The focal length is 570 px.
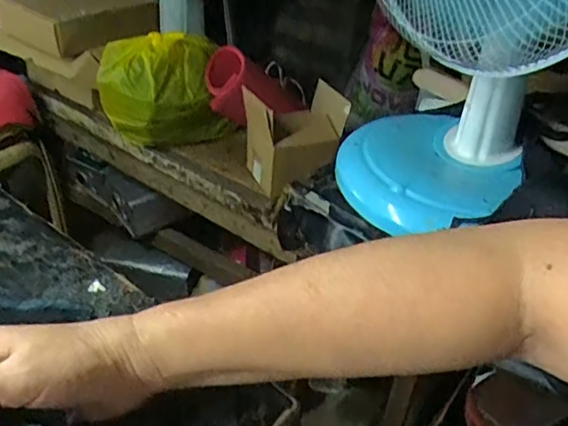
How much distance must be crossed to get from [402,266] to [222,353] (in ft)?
0.357

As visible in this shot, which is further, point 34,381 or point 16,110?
point 16,110

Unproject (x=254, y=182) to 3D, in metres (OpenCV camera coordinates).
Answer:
(-0.056, -0.057, 1.070)

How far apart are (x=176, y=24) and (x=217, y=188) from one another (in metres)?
1.400

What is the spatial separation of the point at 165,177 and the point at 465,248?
0.961 meters

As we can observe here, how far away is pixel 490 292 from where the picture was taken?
28.5 centimetres

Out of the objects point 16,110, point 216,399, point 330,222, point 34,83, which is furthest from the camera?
point 34,83

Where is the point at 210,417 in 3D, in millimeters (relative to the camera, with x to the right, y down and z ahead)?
(-45, 124, 343)

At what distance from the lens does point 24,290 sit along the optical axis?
42.7 cm

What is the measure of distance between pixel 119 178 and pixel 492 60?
0.984 m

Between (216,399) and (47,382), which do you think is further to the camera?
(216,399)

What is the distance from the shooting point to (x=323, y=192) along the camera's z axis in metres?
0.742

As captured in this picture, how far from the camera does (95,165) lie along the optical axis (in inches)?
55.72

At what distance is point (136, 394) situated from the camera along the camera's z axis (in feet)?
1.033

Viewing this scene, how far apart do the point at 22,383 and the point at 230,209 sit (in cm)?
82.9

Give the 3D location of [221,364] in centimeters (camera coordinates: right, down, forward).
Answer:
(-3.5, 8.4, 31.5)

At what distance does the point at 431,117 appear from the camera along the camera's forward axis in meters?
0.841

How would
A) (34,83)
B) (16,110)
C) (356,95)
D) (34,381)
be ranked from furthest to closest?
1. (356,95)
2. (34,83)
3. (16,110)
4. (34,381)

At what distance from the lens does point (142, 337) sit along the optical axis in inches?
12.15

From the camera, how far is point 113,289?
434 mm

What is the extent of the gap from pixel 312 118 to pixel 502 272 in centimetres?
80.5

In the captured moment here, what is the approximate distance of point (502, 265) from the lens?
11.28 inches

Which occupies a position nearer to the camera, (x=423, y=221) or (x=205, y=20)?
(x=423, y=221)
